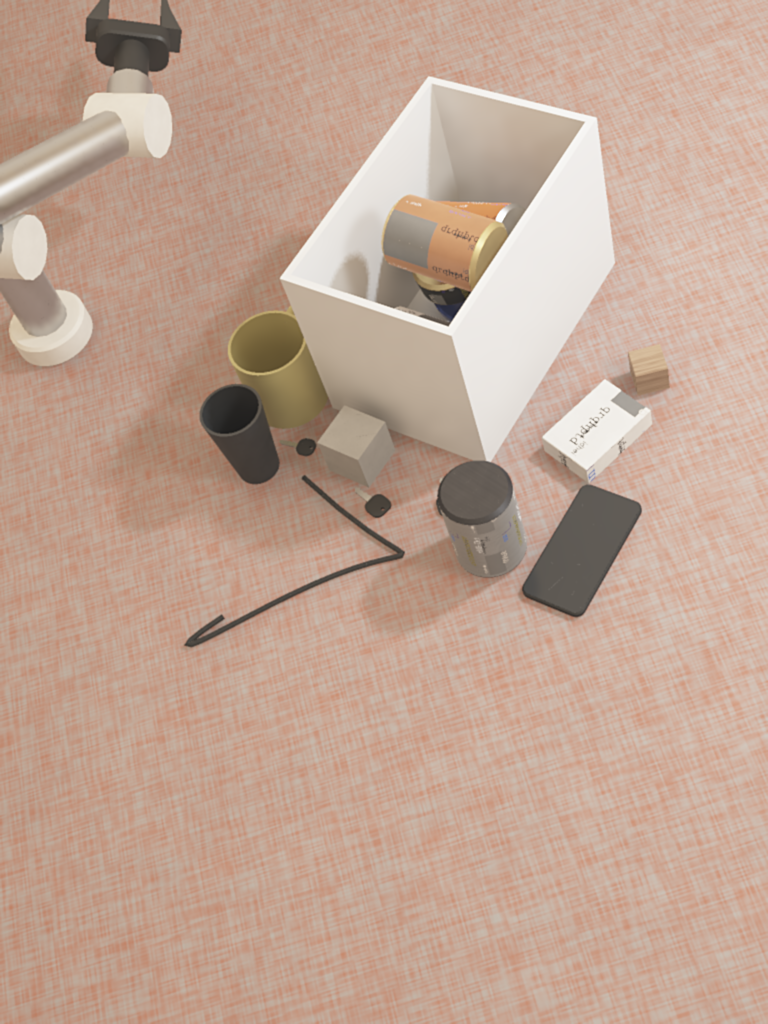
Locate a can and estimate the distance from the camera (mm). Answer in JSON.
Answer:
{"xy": [441, 241], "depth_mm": 1466}

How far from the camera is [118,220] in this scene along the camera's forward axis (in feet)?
6.243

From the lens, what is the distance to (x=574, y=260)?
1.588m

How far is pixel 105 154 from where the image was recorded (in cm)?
169.9

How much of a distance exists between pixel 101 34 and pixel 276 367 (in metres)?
0.484

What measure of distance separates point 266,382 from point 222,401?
5.1cm

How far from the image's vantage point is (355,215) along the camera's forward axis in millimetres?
1550

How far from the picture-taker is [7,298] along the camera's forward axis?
172.1 cm

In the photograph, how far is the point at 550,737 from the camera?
139.9 centimetres

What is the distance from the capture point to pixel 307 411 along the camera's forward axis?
5.410 feet

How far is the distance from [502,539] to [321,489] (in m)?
0.244

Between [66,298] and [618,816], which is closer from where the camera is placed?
[618,816]

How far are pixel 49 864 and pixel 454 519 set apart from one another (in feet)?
1.685

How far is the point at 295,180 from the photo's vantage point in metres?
1.873

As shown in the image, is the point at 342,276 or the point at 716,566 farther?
the point at 342,276

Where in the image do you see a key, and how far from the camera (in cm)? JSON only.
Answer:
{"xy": [302, 446], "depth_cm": 164.1}

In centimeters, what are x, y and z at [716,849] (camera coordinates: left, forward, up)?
(-29.2, 130.9, -29.6)

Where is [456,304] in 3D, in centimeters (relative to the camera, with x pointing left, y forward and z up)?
(-8.2, 169.3, 23.6)

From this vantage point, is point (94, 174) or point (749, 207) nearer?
point (749, 207)
